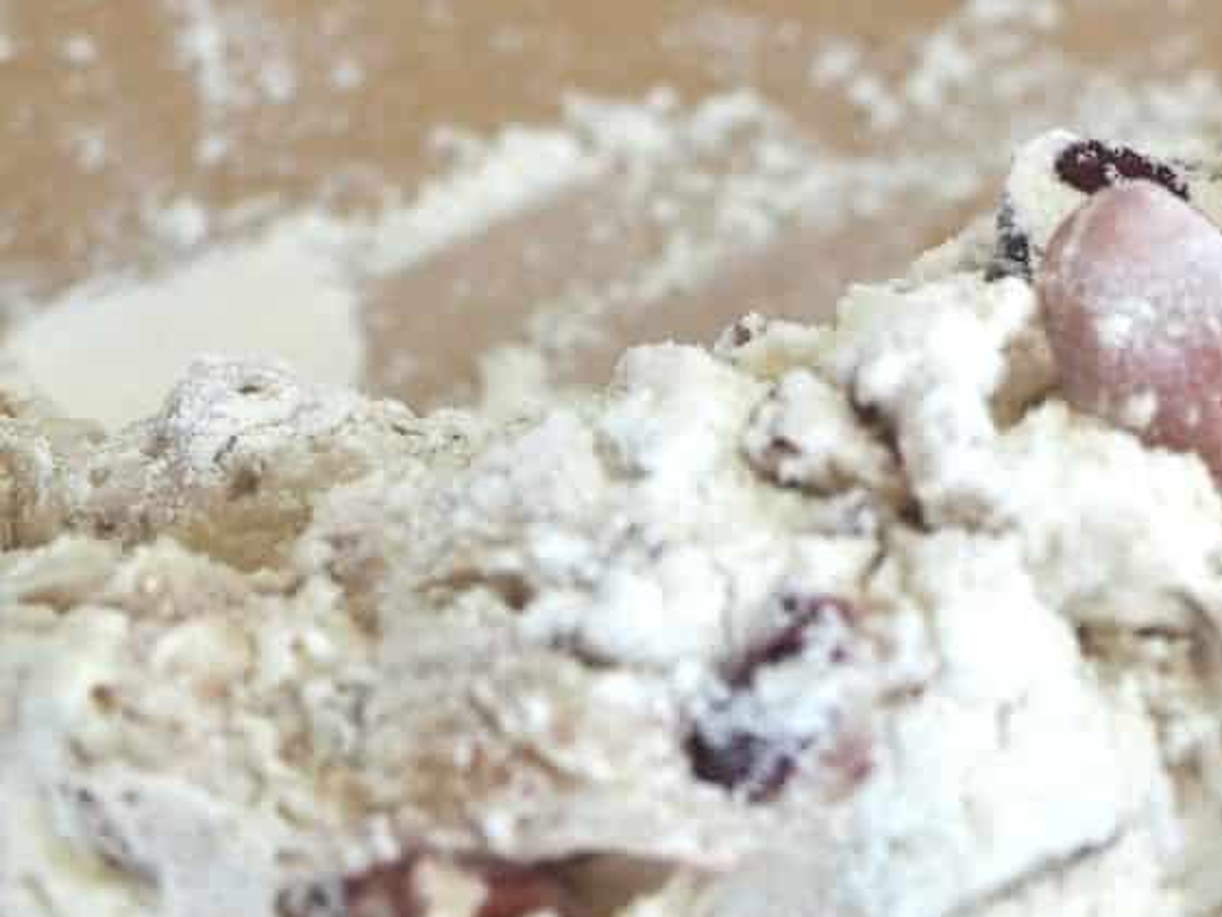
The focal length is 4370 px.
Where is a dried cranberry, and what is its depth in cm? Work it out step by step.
Position in the image: (399, 900)
Endpoints: (286, 915), (569, 883)
Size in pixels = √((569 - 286)² + (915 - 883)²) = 285 px
Actual size ≈ 1.8 cm
Distance from the camera = focal length × actual size / size in pixels = 4370 × 1.8 / 285 = 27.6 cm
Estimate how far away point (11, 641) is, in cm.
28.4
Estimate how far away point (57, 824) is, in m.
0.283
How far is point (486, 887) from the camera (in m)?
0.275
